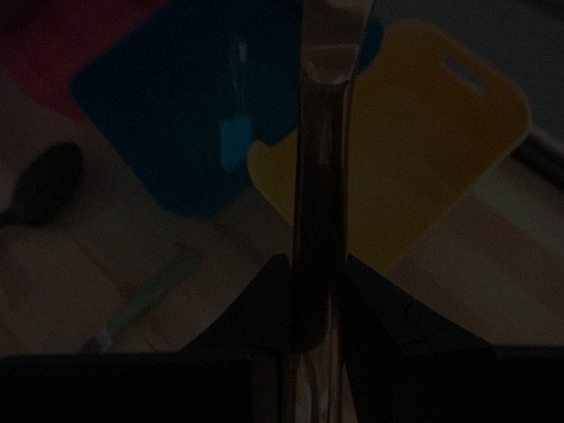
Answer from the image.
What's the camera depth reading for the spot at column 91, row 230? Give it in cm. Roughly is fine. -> 39
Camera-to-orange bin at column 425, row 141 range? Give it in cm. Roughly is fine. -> 37
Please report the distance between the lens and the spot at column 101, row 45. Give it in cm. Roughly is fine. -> 45
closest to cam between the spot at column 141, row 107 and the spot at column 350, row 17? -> spot at column 350, row 17
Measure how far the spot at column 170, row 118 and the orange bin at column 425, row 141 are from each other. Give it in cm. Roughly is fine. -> 27
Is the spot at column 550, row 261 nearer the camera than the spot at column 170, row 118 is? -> yes
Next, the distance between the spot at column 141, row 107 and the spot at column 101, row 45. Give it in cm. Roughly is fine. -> 11
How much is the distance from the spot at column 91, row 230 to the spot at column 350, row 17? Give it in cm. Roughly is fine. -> 38
